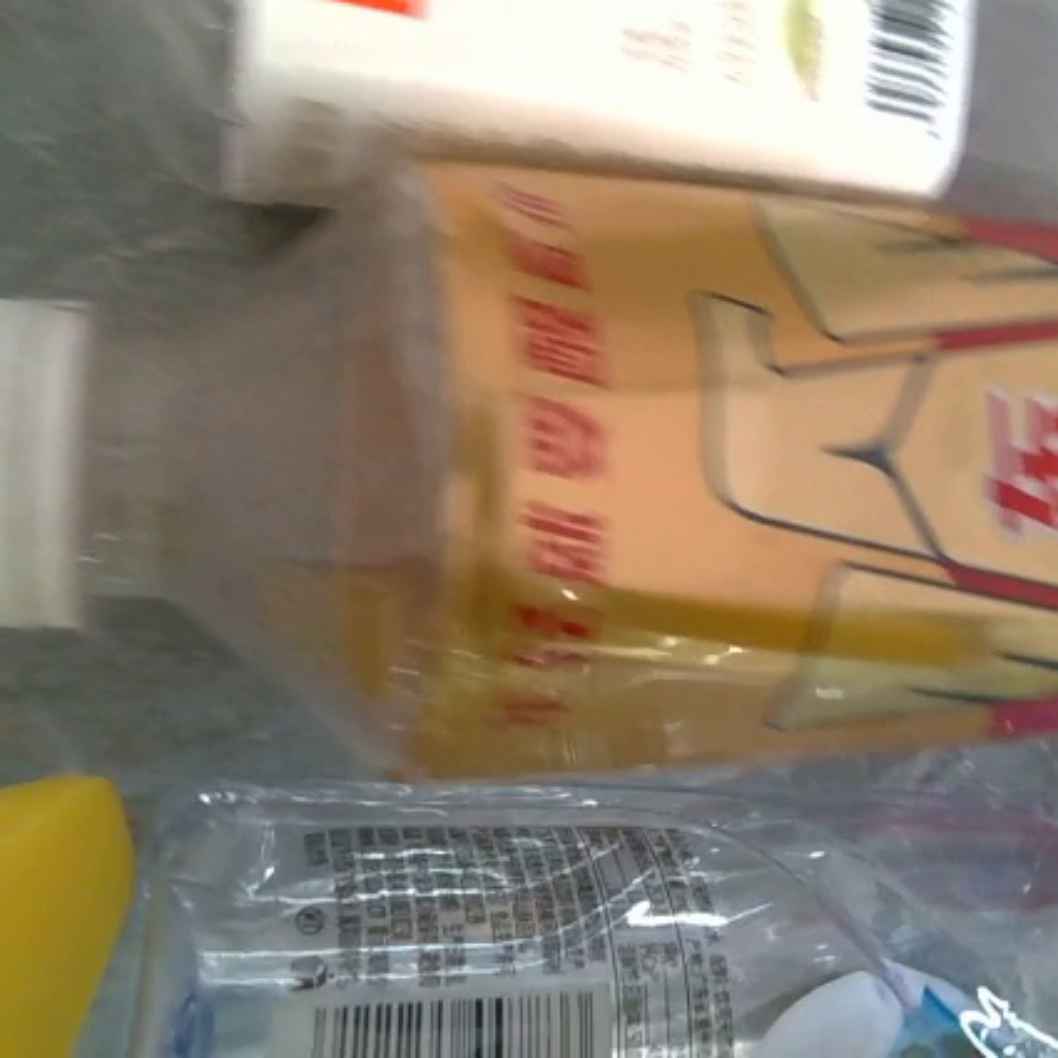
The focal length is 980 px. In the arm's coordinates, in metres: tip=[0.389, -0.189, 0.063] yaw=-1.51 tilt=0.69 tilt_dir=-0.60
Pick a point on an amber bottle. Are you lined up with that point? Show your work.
Amber bottle: at (812, 511)
Spot straight below the gripper: (457, 732)
Offset right in the picture ≈ 0.014 m
Offset up in the picture ≈ 0.030 m
Picture right, in the arm's axes = (cos(yaw), sin(yaw)) = (cos(-1.51), sin(-1.51)) = (0.061, -0.998)
Picture up, in the arm's axes = (-sin(yaw), cos(yaw)) = (0.998, 0.061)
Move = offset right × picture right + offset up × picture up = 0.014 × (0.061, -0.998) + 0.030 × (0.998, 0.061) = (0.031, -0.012) m
Goal = tip + move = (0.389, -0.189) + (0.031, -0.012) = (0.420, -0.201) m
Distance to move = √(0.031² + (-0.012)²) = 0.033 m
Lined up (within 0.02 m)? 0.033 ≥ 0.02, so no
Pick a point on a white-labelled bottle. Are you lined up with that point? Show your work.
White-labelled bottle: at (613, 13)
Spot straight below the gripper: (457, 732)
Offset right in the picture ≈ 0.001 m
Offset up in the picture ≈ 0.081 m
Picture right, in the arm's axes = (cos(yaw), sin(yaw)) = (cos(-1.51), sin(-1.51)) = (0.061, -0.998)
Picture up, in the arm's axes = (-sin(yaw), cos(yaw)) = (0.998, 0.061)
Move = offset right × picture right + offset up × picture up = 0.001 × (0.061, -0.998) + 0.081 × (0.998, 0.061) = (0.081, 0.004) m
Goal = tip + move = (0.389, -0.189) + (0.081, 0.004) = (0.470, -0.185) m
Distance to move = √(0.081² + 0.004²) = 0.081 m
Lined up (within 0.02 m)? 0.081 ≥ 0.02, so no
